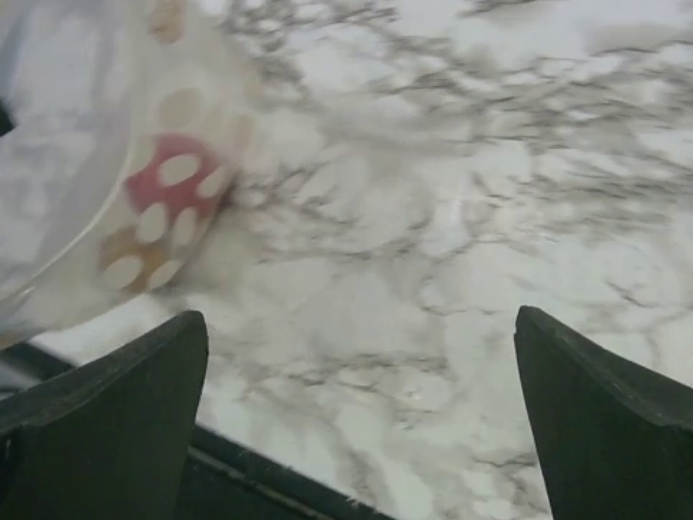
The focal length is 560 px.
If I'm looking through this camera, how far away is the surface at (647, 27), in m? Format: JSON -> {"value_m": 0.339}
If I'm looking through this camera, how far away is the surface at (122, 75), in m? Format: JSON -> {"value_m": 0.542}
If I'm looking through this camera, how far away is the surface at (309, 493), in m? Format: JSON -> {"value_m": 0.423}
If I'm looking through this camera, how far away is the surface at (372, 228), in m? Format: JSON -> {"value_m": 0.415}
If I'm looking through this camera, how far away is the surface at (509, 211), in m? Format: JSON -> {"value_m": 0.371}
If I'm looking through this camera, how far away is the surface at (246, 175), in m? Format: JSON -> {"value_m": 0.468}
